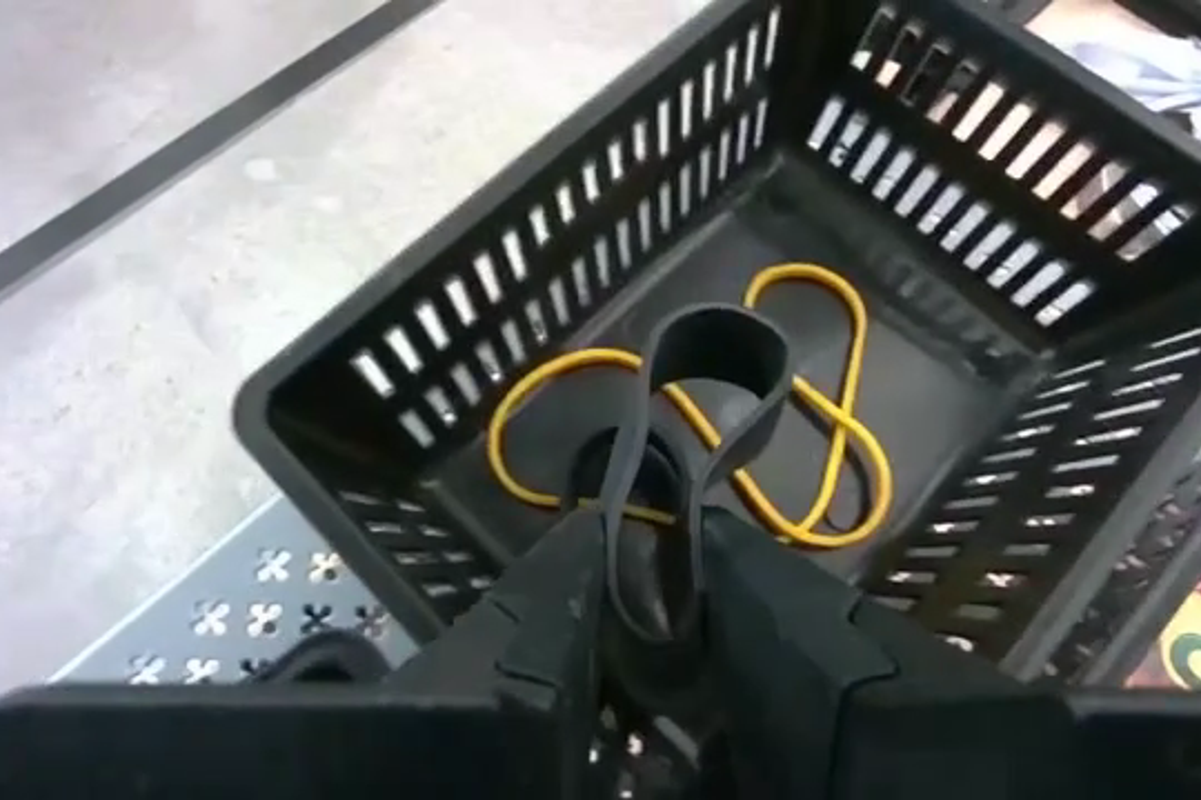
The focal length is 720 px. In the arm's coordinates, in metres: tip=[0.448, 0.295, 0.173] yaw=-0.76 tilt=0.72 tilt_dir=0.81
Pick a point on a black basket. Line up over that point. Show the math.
Black basket: pixel (824, 132)
Where the gripper would land: (633, 578)
Offset right in the picture ≈ 0.049 m
Offset up in the picture ≈ 0.106 m
Picture right, in the arm's axes = (cos(yaw), sin(yaw)) = (cos(-0.76), sin(-0.76)) = (0.725, -0.689)
Picture up, in the arm's axes = (-sin(yaw), cos(yaw)) = (0.689, 0.725)
Move = offset right × picture right + offset up × picture up = 0.049 × (0.725, -0.689) + 0.106 × (0.689, 0.725) = (0.109, 0.043) m
New position = tip + move = (0.448, 0.295) + (0.109, 0.043) = (0.557, 0.338) m
Length of the move = √(0.109² + 0.043²) = 0.117 m
Lined up before the move (within 0.02 m)? 0.117 ≥ 0.02, so no
